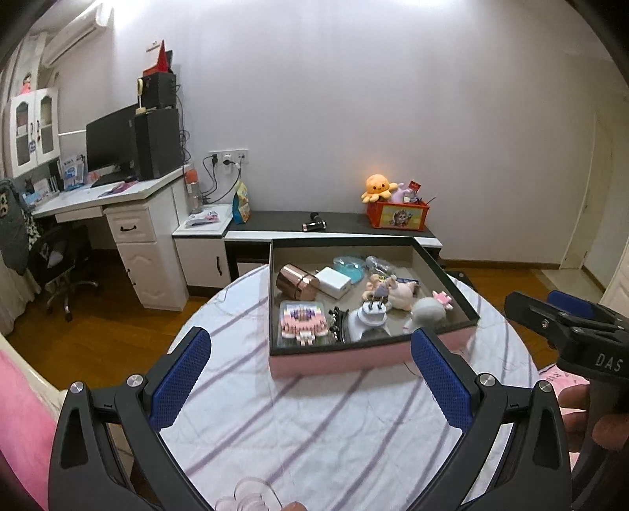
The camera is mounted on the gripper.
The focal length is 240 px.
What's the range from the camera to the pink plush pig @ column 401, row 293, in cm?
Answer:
34.0 cm.
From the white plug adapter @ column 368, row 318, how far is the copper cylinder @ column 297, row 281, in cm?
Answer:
About 11.8 cm, straight-line.
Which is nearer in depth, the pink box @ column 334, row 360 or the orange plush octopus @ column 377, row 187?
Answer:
The pink box.
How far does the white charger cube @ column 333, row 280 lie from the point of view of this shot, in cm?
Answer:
Roughly 38.1 cm.
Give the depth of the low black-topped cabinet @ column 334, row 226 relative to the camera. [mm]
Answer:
Around 1322 mm.
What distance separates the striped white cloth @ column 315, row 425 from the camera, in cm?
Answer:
Maybe 21.1 cm.
